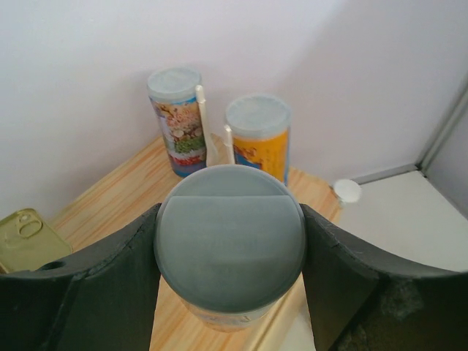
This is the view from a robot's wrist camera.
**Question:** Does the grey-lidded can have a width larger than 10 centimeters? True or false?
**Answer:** False

